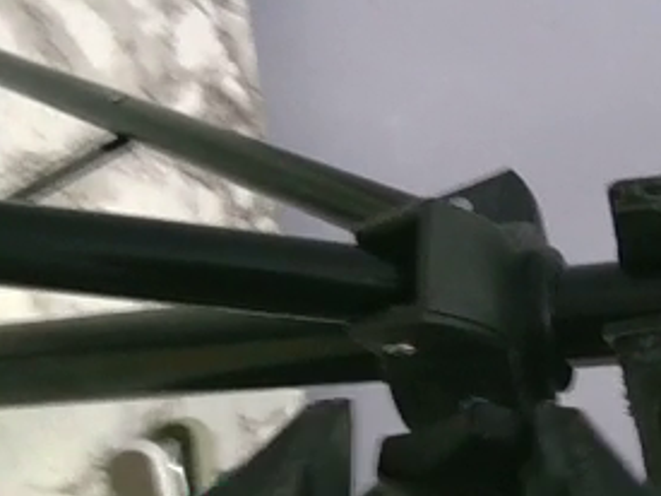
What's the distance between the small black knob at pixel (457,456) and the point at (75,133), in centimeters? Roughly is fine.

about 39cm

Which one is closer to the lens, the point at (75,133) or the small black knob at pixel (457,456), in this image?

the small black knob at pixel (457,456)

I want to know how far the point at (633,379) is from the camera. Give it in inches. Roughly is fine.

about 6in

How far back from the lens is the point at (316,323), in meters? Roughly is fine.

about 0.16m

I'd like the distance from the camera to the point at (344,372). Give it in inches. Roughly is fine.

about 7in

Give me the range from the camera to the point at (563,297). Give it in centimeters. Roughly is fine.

about 16cm

